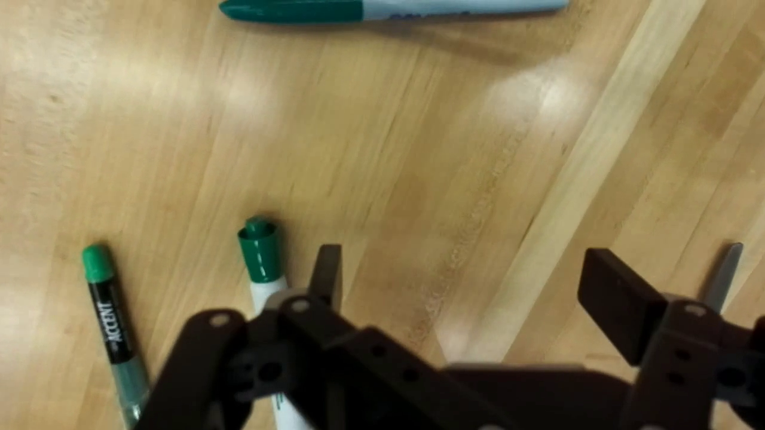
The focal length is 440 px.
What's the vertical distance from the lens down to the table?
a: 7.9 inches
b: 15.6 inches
a
